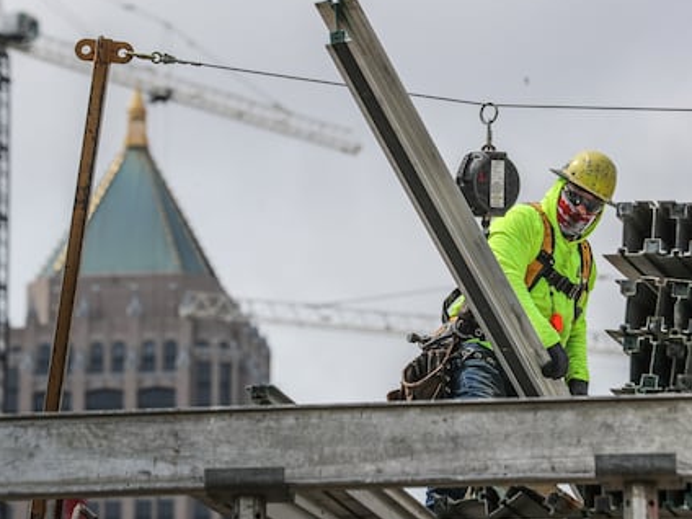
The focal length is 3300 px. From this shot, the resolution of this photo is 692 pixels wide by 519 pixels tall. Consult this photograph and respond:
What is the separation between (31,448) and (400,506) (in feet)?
8.14

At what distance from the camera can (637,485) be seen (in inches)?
567

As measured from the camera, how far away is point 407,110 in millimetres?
16815

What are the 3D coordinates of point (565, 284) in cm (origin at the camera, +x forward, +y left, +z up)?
(1857, -124, -14)

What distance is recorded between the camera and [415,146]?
17002 mm

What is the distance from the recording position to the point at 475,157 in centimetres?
1989

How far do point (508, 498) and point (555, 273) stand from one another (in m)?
1.33

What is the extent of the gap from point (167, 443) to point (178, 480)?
18 centimetres

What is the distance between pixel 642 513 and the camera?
14313mm

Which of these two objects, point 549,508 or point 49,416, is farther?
point 549,508

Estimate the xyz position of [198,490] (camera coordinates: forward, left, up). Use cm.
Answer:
(1468, 66, -103)

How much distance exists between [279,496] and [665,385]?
3888 mm

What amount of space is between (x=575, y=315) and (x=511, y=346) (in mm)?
1357

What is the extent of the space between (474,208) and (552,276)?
157cm

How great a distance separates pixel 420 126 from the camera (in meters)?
16.9

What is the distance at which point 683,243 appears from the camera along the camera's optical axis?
728 inches

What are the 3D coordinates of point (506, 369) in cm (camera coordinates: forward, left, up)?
(1757, -86, -59)

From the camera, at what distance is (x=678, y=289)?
59.8 feet

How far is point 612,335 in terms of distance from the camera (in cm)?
1840

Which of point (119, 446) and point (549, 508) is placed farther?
point (549, 508)

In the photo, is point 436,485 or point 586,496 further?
point 586,496
